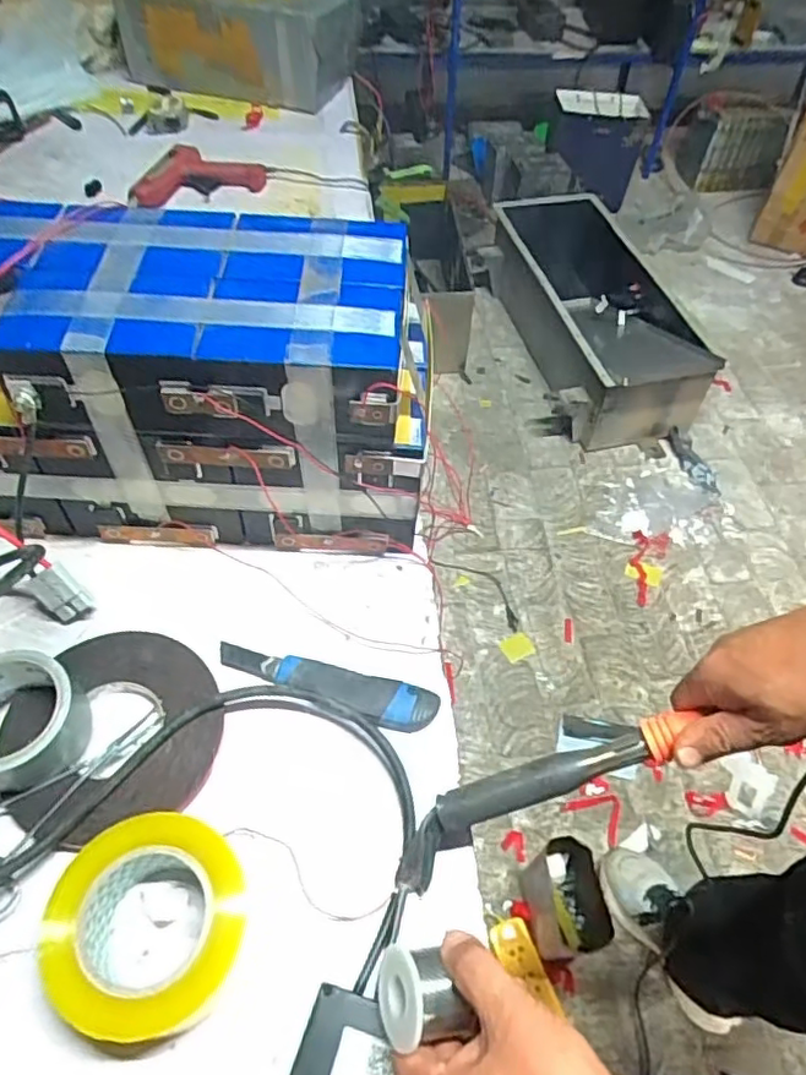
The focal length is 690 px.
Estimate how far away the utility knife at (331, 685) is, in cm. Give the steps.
Edges: (220, 661), (436, 716)
Physical size across the line of sight: about 19.1 cm
Size in the image = sqrt((436 - 220)^2 + (716 - 661)^2) = 223 px
Depth = focal length * physical size / size in the image = 690 * 19.1 / 223 = 59.1 cm
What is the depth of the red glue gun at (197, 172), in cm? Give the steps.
Edges: (129, 190), (267, 169)
Physical size across the line of sight: about 22.1 cm
Size in the image = sqrt((267 - 129)^2 + (190 - 169)^2) = 140 px
Depth = focal length * physical size / size in the image = 690 * 22.1 / 140 = 108.9 cm
